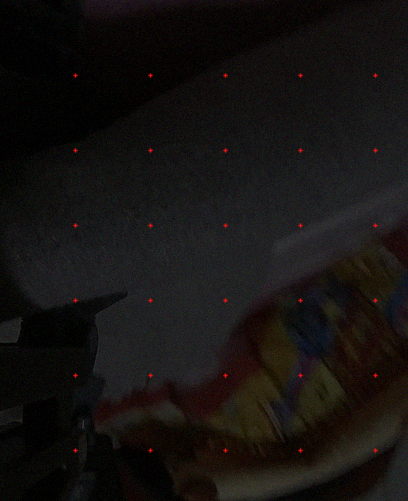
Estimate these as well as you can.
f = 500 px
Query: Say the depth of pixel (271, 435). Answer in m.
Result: 0.859
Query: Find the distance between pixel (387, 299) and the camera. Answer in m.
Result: 0.959
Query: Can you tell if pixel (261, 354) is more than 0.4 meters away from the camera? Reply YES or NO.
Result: YES.
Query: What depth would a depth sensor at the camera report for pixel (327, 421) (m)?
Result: 0.881
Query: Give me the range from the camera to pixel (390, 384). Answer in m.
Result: 0.913
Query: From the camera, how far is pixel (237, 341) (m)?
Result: 0.852
